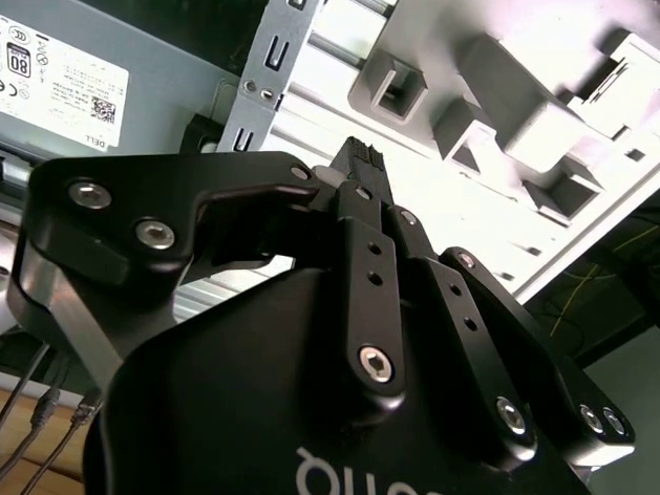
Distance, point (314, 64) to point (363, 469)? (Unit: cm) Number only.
30.3
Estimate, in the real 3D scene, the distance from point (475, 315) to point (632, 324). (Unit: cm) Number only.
192.8
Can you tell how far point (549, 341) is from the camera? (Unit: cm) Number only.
11.2
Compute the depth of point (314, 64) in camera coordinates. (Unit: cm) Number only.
31.1
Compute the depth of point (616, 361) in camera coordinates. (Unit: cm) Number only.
169.8
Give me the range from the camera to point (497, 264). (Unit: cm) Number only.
43.2
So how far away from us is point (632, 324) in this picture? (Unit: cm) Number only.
162.1
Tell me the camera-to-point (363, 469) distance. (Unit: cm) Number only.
6.2
